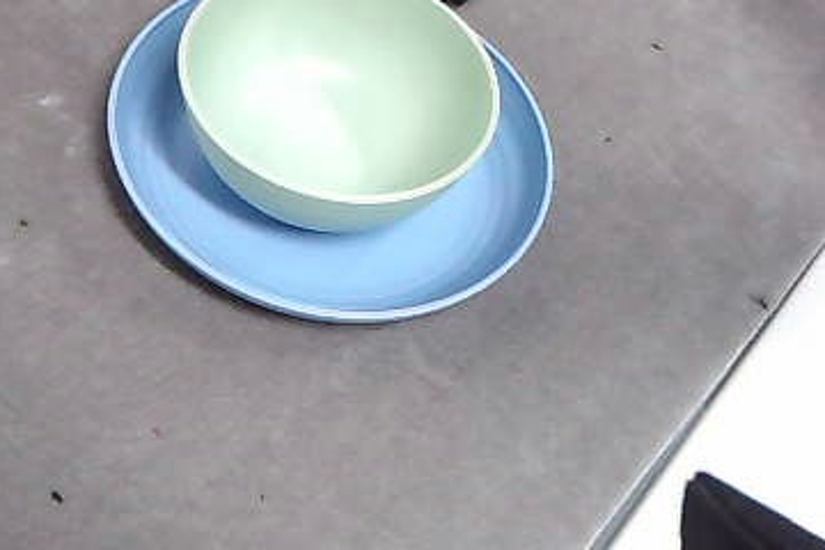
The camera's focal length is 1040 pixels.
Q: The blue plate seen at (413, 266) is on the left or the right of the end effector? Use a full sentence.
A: Relative to the gripper, the blue plate seen at (413, 266) is on the right.
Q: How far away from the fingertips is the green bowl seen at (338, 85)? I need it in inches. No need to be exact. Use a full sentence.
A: The Euclidean distance from the gripper fingertips to the green bowl seen at (338, 85) is 15 in.
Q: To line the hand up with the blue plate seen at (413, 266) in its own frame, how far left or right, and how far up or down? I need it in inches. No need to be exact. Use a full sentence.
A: To center the blue plate seen at (413, 266) on the tool axis, the gripper moves 2 in right and 4 in down.
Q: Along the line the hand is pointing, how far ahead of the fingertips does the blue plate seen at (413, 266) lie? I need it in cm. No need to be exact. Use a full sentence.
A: Along where the gripper points, the separation between its tips and the blue plate seen at (413, 266) is 31 cm.
